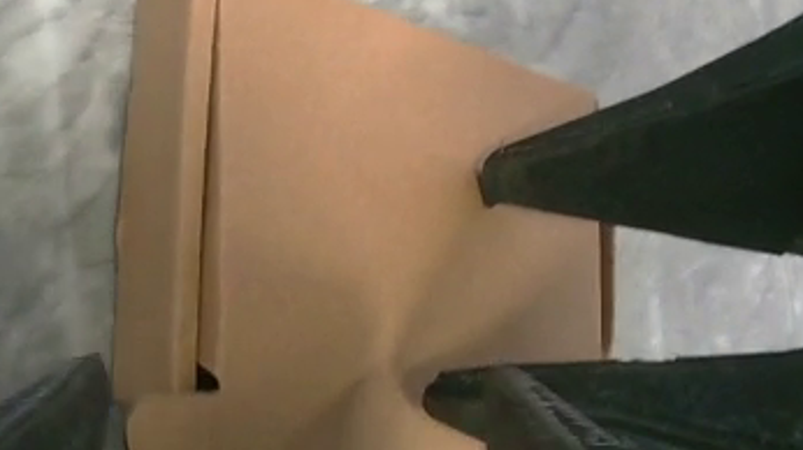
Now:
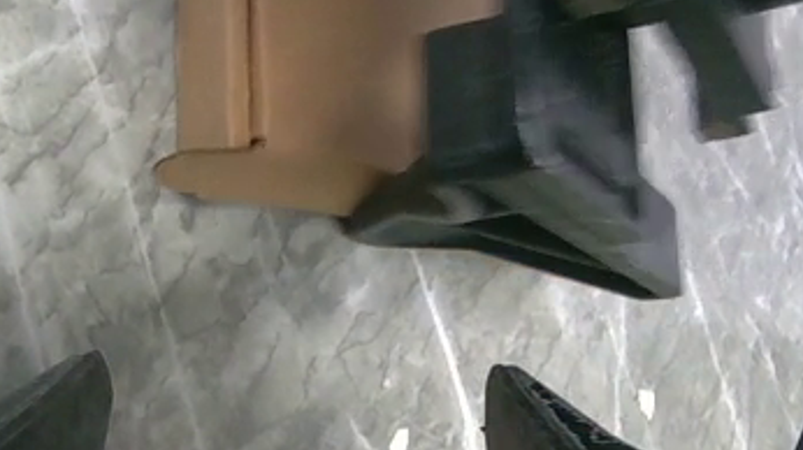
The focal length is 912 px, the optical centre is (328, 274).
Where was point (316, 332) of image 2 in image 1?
hidden
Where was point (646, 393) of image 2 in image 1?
hidden
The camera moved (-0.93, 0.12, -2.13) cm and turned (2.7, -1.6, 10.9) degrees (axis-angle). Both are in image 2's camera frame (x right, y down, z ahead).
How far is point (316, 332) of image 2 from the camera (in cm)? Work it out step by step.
Same point in image 1: hidden, so can't triangulate
Depth by eye ≈ 22.1 cm
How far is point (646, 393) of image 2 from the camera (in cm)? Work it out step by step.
Same point in image 1: hidden, so can't triangulate
Depth by eye ≈ 29.5 cm
